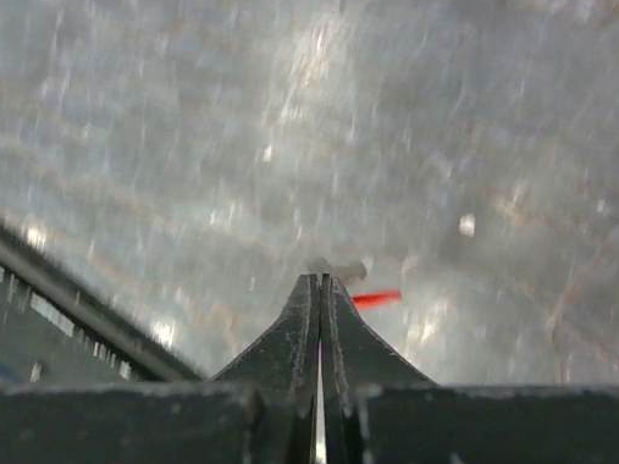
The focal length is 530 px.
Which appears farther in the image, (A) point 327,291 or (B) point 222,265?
(B) point 222,265

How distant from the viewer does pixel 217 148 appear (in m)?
0.259

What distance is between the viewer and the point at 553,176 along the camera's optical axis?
218 millimetres

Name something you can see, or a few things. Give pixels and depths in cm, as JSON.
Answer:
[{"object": "tiny silver key", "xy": [357, 269], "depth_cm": 25.3}, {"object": "red tag", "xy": [375, 297], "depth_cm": 25.3}]

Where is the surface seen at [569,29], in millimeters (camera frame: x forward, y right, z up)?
(204, 104, 81)

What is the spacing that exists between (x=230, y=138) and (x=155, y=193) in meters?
0.052

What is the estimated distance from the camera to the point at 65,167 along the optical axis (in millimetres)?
288

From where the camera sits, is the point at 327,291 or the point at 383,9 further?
the point at 383,9

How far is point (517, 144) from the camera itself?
0.719 ft

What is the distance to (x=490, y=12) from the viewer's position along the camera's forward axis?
21.1 cm

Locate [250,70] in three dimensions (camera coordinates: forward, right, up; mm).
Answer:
(245, -27, 75)

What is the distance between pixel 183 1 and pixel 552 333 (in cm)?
22.9

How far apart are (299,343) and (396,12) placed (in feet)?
0.568

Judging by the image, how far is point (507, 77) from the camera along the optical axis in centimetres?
21.4

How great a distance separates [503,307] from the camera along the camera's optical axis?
0.775ft

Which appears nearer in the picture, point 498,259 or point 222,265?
point 498,259

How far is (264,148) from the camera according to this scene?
0.252 metres
